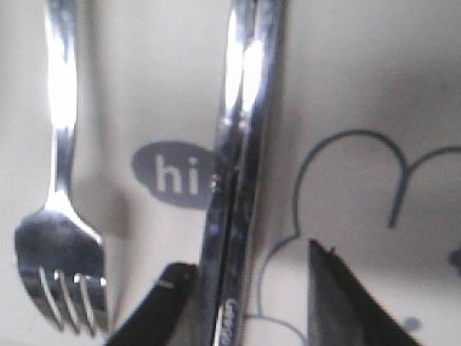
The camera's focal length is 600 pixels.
Would you disagree or agree that, from the camera's view, the fork at (61, 259) is not on the gripper's left?
Answer: disagree
If you cut the picture in two and binned the half with the fork at (61, 259), which half, left or right, did you bin?
Answer: left
